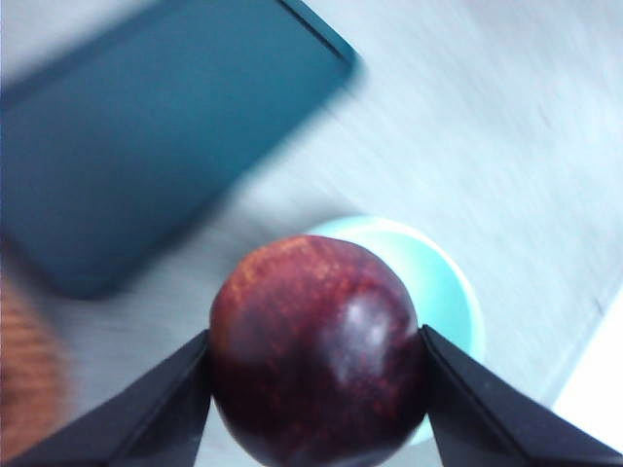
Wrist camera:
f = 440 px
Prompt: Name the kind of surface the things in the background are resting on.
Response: A plain grey surface

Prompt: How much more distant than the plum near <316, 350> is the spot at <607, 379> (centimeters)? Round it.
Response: About 22 centimetres.

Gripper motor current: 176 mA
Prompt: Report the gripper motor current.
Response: 176 mA

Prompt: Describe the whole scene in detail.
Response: A round, shiny dark red object that looks like a plum is held between the dark fingers of a gripper. Behind it, out of focus, are a pale aqua round container and a dark teal rectangular object on a grey surface. Part of a reddish-brown object shows at the left edge.

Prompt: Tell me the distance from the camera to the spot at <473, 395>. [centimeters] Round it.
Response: Somewhere near 8 centimetres.

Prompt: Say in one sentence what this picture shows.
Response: A gripper holds a dark red, plum-like object above a grey surface with a pale aqua round container and a dark teal rectangular object on it.

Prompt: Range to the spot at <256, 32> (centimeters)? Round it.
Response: Close to 34 centimetres.

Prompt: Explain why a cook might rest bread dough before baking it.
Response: Resting lets the yeast make gas so the dough rises, and it relaxes the gluten.

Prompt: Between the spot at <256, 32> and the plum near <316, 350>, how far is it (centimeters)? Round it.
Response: Somewhere around 31 centimetres.

